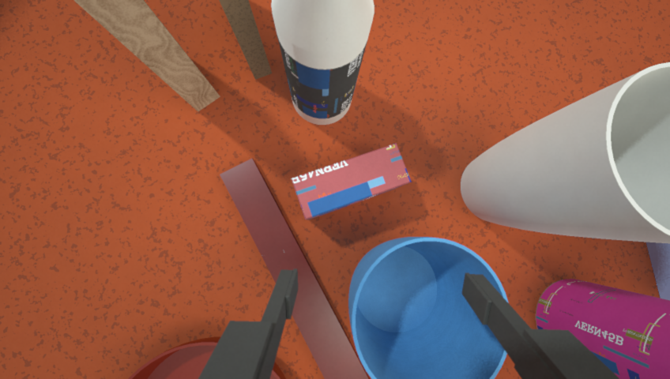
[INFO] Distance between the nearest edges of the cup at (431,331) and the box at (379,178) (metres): 0.036
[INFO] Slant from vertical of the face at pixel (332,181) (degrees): 90
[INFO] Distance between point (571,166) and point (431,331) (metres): 0.161
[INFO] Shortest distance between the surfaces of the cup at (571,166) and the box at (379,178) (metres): 0.060
